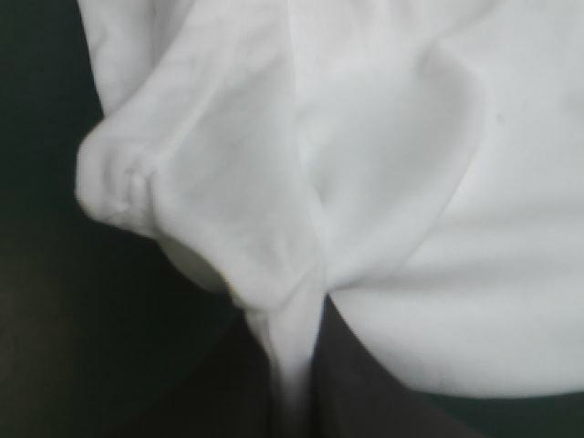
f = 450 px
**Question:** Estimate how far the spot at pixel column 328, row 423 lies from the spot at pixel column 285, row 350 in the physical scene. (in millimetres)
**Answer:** About 28 mm, straight-line.

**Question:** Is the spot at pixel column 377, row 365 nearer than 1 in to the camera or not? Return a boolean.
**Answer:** false

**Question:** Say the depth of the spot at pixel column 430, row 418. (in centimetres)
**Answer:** About 6.2 cm from the camera.

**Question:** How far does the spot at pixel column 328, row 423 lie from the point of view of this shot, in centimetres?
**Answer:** Estimated at 6.2 cm.

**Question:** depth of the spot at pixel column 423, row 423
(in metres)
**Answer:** About 0.061 m.

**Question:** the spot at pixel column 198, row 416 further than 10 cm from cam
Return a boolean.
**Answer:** false

